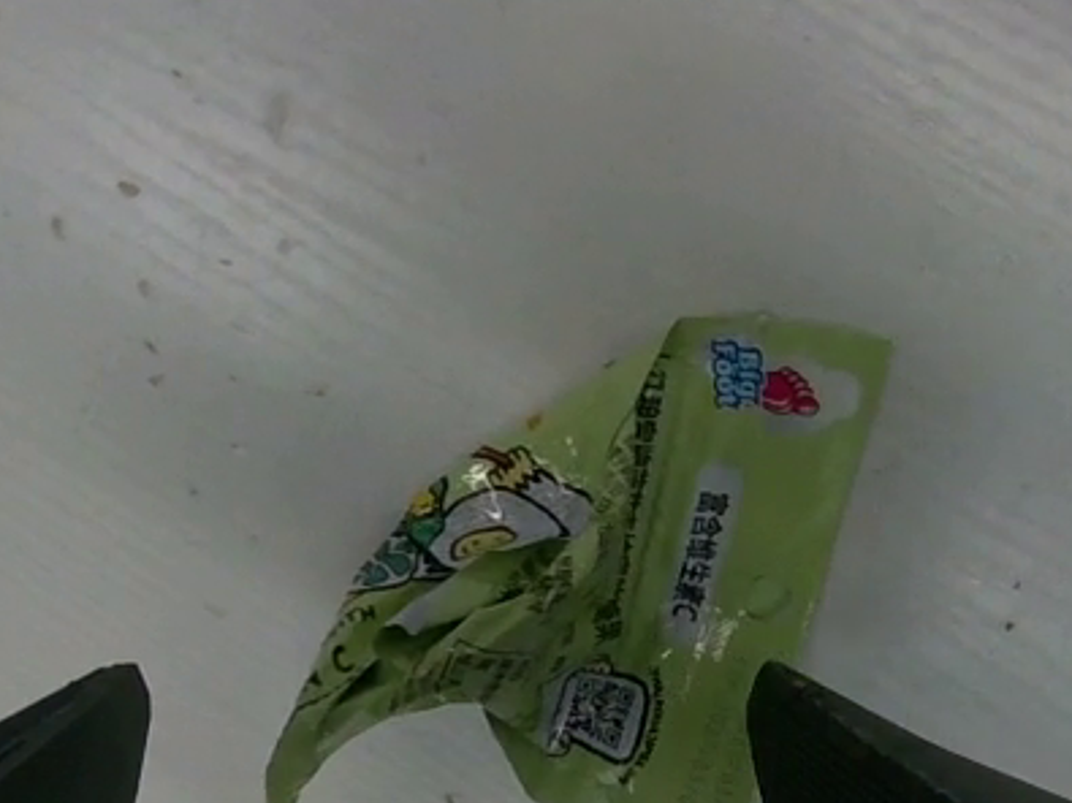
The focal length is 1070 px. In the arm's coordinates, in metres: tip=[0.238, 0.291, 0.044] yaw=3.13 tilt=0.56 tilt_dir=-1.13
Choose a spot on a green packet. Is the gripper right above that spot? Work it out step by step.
Green packet: at (595, 584)
Going straight down, the gripper lands at: (440, 668)
Gap right in the image ≈ 0.019 m
Gap up in the image ≈ 0.008 m
Image right, in the arm's axes = (cos(yaw), sin(yaw)) = (cos(3.13), sin(3.13)) = (-1.000, 0.012)
Image up, in the arm's axes = (-sin(yaw), cos(yaw)) = (-0.012, -1.000)
Move = gap right * image right + gap up * image up = 0.019 * (-1.000, 0.012) + 0.008 * (-0.012, -1.000) = (-0.019, -0.008) m
New position = tip + move = (0.238, 0.291) + (-0.019, -0.008) = (0.219, 0.283) m
Length of the move = sqrt((-0.019)^2 + (-0.008)^2) = 0.021 m
Lined up (within 0.02 m)? 0.021 >= 0.02, so no
